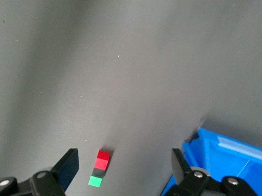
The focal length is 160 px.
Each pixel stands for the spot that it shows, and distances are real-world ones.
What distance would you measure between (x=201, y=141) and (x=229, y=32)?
273 mm

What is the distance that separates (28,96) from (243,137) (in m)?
0.627

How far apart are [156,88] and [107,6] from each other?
0.750ft

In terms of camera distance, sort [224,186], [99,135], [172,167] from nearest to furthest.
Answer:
[224,186] → [172,167] → [99,135]

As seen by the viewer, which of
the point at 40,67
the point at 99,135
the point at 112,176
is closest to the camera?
the point at 40,67

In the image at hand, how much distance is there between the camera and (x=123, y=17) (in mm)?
368

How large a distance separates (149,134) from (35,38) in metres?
0.388

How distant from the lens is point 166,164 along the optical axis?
19.55 inches

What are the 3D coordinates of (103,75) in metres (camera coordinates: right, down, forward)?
(-0.075, -0.059, 0.409)

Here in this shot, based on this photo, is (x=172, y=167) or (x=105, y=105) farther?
(x=105, y=105)

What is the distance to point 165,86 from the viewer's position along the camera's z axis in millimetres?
420

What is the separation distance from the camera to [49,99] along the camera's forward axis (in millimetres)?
427

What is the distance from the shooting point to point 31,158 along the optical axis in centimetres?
48.6

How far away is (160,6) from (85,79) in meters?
0.253

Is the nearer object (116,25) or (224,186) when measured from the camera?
(224,186)

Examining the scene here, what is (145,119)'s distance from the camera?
1.471 ft

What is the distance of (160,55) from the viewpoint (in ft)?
1.296

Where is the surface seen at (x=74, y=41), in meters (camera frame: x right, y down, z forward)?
(-0.139, -0.139, 0.383)

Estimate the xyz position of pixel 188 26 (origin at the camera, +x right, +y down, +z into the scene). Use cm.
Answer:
(13.4, -17.2, 37.6)

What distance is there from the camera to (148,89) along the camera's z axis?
16.61 inches

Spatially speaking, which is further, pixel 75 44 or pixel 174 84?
pixel 174 84

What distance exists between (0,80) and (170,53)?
444mm

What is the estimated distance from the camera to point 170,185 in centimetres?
47.5
